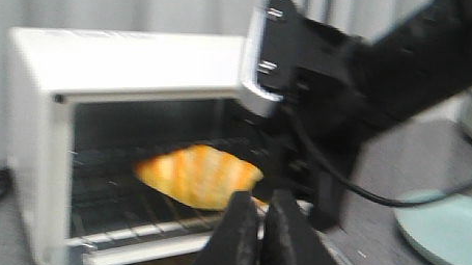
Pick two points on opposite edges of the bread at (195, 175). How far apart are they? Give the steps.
Physical span ≈ 6.2 cm
Edges: (183, 203), (209, 146)
Span in the image = √((209 − 183)² + (203 − 146)²) = 63 px
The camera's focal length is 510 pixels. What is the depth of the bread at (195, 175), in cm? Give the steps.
Depth = focal length × physical span ÷ span in the image = 510 × 6.2 ÷ 63 = 50.2 cm
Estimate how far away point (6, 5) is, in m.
0.65
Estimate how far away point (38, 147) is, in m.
0.44
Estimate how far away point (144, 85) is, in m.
0.46
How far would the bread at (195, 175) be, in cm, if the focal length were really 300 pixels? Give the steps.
Depth = focal length × physical span ÷ span in the image = 300 × 6.2 ÷ 63 = 29.5 cm
